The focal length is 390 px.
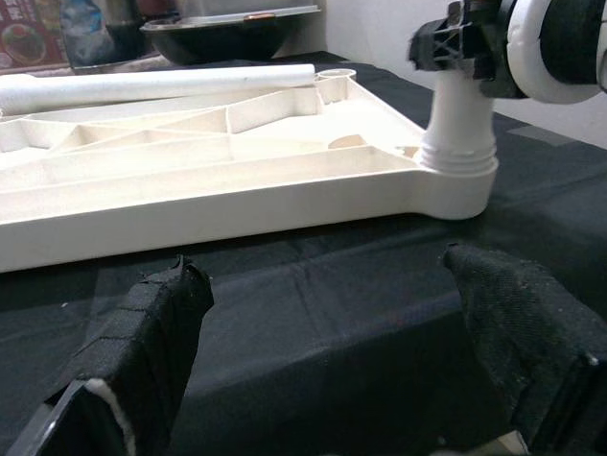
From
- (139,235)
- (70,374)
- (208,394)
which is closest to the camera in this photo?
(70,374)

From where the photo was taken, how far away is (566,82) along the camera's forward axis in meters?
0.174

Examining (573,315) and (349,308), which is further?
(349,308)

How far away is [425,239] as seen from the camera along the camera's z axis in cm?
24.7

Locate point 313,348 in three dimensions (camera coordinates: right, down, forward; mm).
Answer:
(4, 56, 182)

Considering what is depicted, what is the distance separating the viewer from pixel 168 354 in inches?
3.05

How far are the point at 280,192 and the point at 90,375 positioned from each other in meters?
0.183

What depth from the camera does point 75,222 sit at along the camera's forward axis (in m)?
0.218

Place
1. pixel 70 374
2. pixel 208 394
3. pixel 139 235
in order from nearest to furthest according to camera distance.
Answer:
pixel 70 374 < pixel 208 394 < pixel 139 235

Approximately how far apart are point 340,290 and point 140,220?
0.121 metres

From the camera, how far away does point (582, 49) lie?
0.520 feet

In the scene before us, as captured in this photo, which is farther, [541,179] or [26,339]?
[541,179]

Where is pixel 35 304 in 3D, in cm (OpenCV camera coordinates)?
(-14.6, 4.2, 21.1)

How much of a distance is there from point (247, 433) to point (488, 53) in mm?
216

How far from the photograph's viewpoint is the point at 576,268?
0.215 m

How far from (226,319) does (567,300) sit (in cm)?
15.9

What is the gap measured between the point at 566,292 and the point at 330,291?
0.482 ft

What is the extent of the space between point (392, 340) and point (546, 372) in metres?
0.126

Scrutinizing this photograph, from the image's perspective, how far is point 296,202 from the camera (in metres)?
0.243

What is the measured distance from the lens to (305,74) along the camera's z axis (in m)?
0.438

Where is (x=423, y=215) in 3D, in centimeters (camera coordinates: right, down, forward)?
(8.2, -0.9, 27.0)

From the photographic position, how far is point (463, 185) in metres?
0.246

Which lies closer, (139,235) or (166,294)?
(166,294)
